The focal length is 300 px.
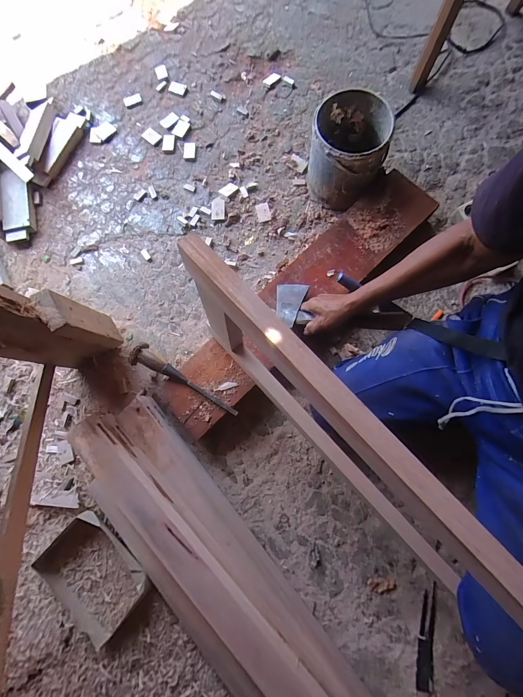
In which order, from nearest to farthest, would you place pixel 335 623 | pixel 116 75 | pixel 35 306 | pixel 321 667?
1. pixel 35 306
2. pixel 321 667
3. pixel 335 623
4. pixel 116 75

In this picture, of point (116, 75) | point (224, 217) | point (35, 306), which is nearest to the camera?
point (35, 306)

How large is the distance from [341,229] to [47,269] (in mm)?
789

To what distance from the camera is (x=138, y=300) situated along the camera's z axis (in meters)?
0.803

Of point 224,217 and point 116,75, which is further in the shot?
point 116,75

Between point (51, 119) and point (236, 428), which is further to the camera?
point (51, 119)

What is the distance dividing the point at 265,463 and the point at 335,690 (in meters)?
0.409

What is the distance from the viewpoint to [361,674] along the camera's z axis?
0.618 m

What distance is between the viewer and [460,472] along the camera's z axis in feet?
2.201

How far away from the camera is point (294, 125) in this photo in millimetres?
894

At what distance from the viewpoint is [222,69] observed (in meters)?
0.941

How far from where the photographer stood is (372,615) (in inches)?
25.63

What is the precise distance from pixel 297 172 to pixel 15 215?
2.579 ft

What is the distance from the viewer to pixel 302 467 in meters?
0.721

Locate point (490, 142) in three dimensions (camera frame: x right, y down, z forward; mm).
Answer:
(656, -589, 863)

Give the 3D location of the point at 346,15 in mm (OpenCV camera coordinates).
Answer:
(274, -1068, 966)

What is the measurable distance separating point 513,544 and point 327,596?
39.6 cm

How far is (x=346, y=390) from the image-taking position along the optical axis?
1.118 feet

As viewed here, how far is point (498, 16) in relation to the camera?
939 millimetres

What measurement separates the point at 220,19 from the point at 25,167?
78.2cm

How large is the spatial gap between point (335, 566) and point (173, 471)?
41.6 cm

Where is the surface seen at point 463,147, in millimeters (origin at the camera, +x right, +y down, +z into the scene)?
(579, -575, 863)

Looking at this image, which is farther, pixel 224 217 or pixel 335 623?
pixel 224 217
